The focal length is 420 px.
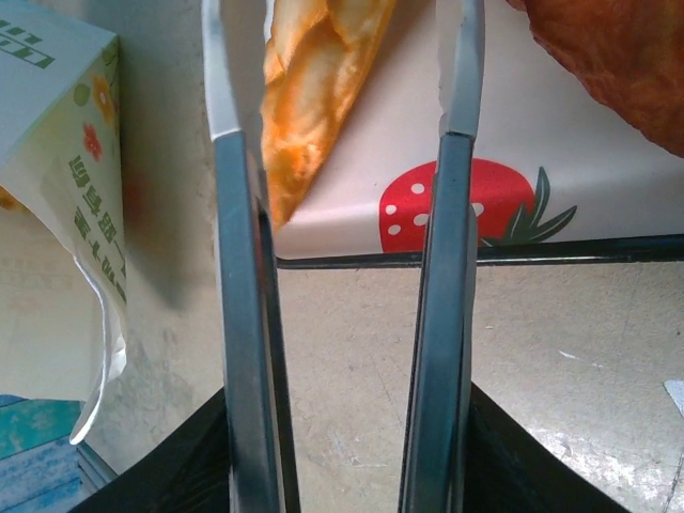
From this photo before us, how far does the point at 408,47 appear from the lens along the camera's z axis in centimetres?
17.1

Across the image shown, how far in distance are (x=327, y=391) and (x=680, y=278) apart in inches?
6.69

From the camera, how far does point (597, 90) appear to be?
10.4cm

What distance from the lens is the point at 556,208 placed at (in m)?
0.136

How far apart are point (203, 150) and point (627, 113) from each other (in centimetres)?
26.7

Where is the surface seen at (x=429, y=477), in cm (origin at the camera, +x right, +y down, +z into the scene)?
(1.5, 3.7, 6.9)

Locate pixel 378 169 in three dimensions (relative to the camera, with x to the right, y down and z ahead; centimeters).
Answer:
(1.6, -3.8, 18.8)

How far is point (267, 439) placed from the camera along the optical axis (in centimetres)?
7.1

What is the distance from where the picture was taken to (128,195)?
41.7 cm

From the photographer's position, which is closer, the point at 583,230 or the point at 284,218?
the point at 583,230

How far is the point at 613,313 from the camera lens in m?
0.131

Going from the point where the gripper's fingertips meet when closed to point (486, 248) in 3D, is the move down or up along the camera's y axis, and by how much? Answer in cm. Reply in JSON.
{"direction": "up", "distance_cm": 3.5}

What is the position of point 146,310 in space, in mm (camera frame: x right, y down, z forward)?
(-194, 56, 414)

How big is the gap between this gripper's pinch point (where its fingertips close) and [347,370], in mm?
127

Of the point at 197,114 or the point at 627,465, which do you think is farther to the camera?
the point at 197,114

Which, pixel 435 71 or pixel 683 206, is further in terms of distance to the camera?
pixel 435 71

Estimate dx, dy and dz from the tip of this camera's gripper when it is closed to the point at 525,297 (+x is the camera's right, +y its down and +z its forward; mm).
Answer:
(65, -17, 55)

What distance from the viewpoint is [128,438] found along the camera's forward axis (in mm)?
503

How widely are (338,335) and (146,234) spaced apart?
0.258m

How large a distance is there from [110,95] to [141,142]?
0.149 feet

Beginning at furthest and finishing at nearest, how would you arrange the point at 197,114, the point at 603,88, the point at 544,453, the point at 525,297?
the point at 197,114 → the point at 525,297 → the point at 603,88 → the point at 544,453

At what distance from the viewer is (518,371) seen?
15.5 cm

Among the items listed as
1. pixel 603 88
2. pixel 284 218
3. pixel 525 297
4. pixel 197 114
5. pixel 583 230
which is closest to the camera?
pixel 603 88

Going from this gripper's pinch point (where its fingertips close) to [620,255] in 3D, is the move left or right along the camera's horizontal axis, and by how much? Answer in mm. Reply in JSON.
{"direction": "right", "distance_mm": 75}

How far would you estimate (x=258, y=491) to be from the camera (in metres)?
0.069

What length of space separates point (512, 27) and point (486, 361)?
12.2 cm

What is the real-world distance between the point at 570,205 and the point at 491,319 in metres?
0.051
